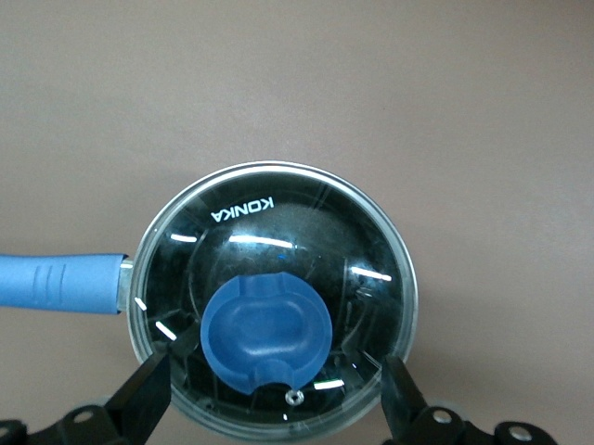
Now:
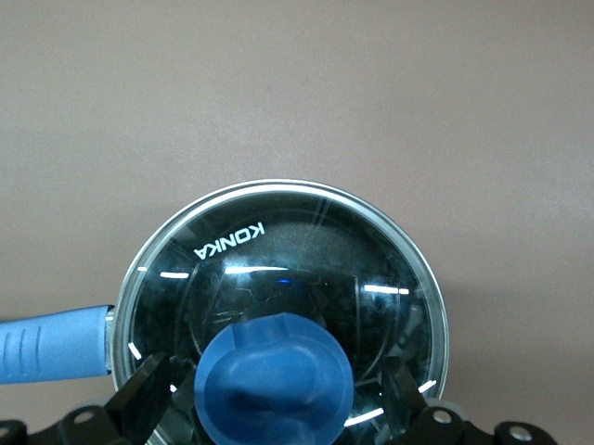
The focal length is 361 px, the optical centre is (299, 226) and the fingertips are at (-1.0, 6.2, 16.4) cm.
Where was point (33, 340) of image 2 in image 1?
[59, 275]
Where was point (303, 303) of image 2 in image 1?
[295, 269]
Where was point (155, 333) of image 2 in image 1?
[168, 279]
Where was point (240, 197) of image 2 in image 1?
[257, 173]
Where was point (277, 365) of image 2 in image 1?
[271, 315]
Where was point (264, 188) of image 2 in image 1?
[276, 169]
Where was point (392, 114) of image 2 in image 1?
[393, 116]
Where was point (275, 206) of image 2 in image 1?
[284, 185]
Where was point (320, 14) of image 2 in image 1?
[341, 16]
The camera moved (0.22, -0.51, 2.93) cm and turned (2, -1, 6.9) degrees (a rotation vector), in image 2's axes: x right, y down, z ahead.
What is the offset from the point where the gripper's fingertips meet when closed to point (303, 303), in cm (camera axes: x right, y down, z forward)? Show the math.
In image 1: (295, 269)
Lens distortion: small
Without the rotation = (295, 269) rotated by (-2, 1, -6.9) degrees = (307, 282)
Parallax in y = 282 − 303 = -21 px
Pixels from centre = 282 − 226 = 56 px
Depth = (focal length × move down − pixels from centre × move ahead) ÷ parallax = (361 × (-0.51) − 56 × 2.93) ÷ (-21) = (-184.11 − 164.08) ÷ (-21) = -348.19 ÷ (-21) = 16.6 cm
Right of the camera = (x − centre x) × depth ÷ focal length = (303 − 299) × 16.6 ÷ 361 = 0.2 cm
Down from the camera = (y − centre y) × depth ÷ focal length = (303 − 226) × 16.6 ÷ 361 = 3.5 cm
From the fingertips = (right, down, depth) − fingertips = (0.2, 3.5, 16.6) − (-1.0, 6.2, 16.4) = (1.2, -2.7, 0.2) cm
If I closed now, would that point be between the fingertips? no
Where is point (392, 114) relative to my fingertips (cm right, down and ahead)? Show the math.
In image 1: (393, 116)
Lens distortion: small
Without the rotation = (393, 116) rotated by (-2, 1, -6.9) degrees = (386, 118)
Parallax in x = 386 − 392 = -6 px, too small to triangulate
Depth by eye ≈ 26.3 cm
Right of the camera = (x − centre x) × depth ÷ focal length = (392 − 299) × 26.3 ÷ 361 = 6.8 cm
Down from the camera = (y − centre y) × depth ÷ focal length = (114 − 226) × 26.3 ÷ 361 = -8.2 cm
From the fingertips = (right, down, depth) − fingertips = (6.8, -8.2, 26.3) − (-1.0, 6.2, 16.4) = (7.8, -14.4, 9.9) cm
If I closed now, would that point be between the fingertips? no
